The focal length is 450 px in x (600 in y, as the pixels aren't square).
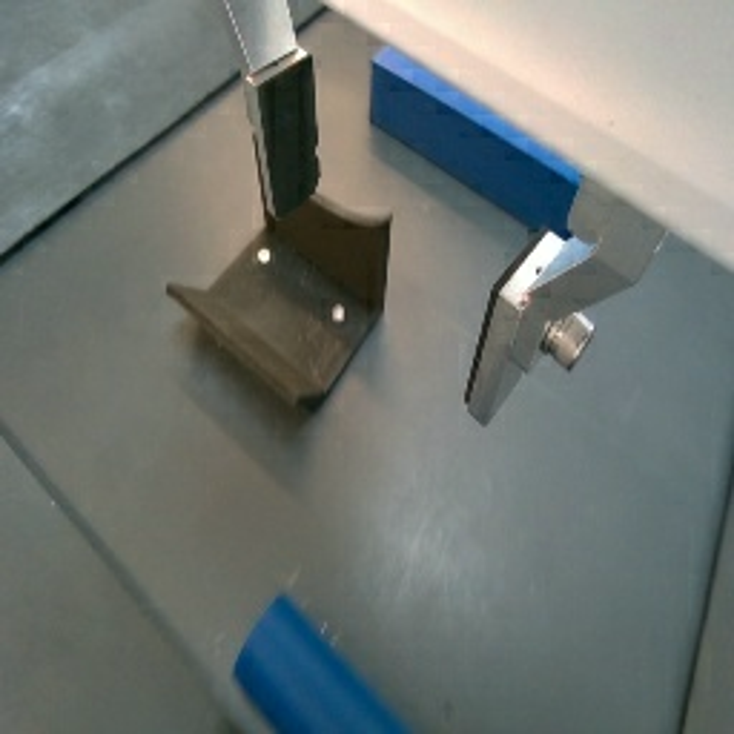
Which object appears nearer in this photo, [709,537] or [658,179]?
[658,179]

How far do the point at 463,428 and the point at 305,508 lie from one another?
0.116m

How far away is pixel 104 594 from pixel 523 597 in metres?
0.240

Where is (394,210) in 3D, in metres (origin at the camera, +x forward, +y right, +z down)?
(0.406, 0.032, -0.106)

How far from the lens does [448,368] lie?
33.5 cm

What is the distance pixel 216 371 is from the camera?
1.079 feet

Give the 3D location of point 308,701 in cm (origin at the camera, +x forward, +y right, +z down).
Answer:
(20.6, -2.3, 11.6)

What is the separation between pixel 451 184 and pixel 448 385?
0.561 ft

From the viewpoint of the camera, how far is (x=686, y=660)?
0.830 feet

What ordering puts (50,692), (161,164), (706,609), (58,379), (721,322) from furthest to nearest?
(161,164), (721,322), (58,379), (706,609), (50,692)

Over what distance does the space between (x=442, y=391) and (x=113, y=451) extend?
230 millimetres

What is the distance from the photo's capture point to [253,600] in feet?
0.860

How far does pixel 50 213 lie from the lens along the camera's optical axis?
1.260 ft

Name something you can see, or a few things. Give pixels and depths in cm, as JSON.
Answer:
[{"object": "floor", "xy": [442, 184], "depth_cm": 42.4}]

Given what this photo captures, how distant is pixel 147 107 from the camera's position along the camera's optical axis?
0.431 meters

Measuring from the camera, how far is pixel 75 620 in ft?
0.748

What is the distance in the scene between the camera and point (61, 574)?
0.794ft
